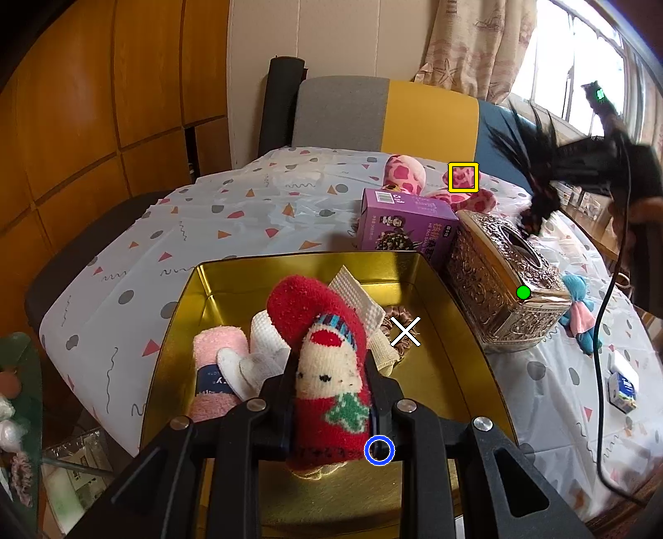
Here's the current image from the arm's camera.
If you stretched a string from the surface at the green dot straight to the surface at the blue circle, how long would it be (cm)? 21.5 centimetres.
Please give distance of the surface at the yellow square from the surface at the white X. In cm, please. 28.9 centimetres.
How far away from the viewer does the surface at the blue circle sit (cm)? 6.4 centimetres.
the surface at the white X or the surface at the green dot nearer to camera The surface at the green dot.
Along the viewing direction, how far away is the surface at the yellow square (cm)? 35.2 centimetres.
